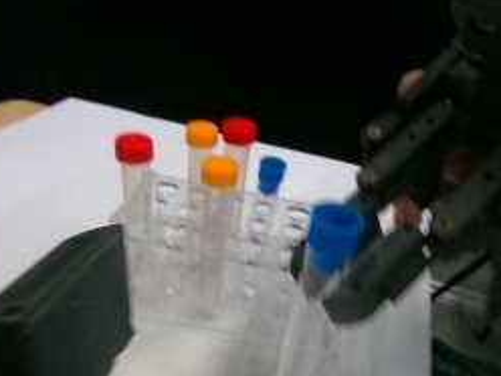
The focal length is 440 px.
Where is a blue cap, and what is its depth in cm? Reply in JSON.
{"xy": [336, 231], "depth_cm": 13.2}
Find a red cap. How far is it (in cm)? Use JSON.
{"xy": [134, 146], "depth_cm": 24.0}
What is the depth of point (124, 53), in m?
1.23
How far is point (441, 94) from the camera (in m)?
0.18
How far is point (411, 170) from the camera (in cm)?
17.6
